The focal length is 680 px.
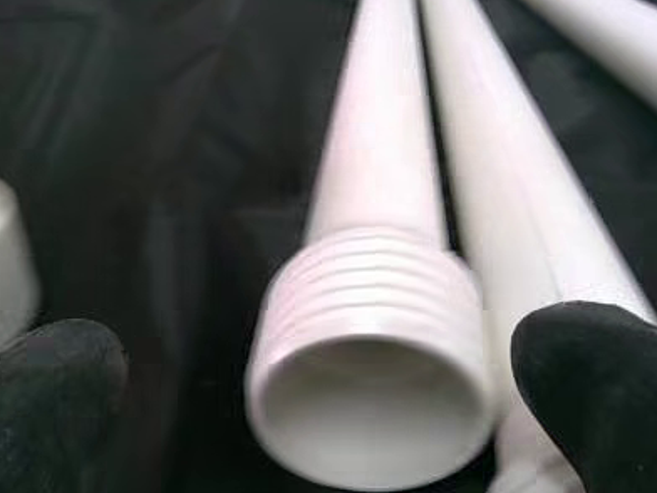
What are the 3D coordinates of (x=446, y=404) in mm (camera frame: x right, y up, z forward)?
(21, -29, 125)

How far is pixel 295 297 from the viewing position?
122mm

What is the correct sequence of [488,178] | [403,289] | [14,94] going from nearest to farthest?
[403,289] < [488,178] < [14,94]

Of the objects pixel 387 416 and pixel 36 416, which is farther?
pixel 387 416

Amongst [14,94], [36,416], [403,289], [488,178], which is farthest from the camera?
[14,94]

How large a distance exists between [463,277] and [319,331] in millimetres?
34

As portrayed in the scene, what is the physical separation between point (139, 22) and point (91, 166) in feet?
0.639

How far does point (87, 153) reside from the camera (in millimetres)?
274

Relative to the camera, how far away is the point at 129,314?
0.182 metres

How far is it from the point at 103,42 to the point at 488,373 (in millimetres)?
357

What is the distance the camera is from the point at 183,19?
0.418 meters

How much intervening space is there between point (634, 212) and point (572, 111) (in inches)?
3.16

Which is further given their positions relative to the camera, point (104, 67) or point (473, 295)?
point (104, 67)

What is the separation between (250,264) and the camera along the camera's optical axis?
20.2cm

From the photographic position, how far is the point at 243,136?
279 mm

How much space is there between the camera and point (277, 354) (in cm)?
11.2

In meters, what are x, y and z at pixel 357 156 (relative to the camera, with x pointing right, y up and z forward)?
(0.007, 0.024, 0.183)

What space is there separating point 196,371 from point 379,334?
2.69 inches

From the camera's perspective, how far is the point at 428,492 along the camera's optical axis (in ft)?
0.421

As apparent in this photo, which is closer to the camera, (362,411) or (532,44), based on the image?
(362,411)

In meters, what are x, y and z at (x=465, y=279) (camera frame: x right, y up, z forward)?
(0.026, -0.006, 0.132)

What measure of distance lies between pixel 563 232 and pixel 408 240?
1.92 inches

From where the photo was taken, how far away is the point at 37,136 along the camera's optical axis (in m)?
0.287
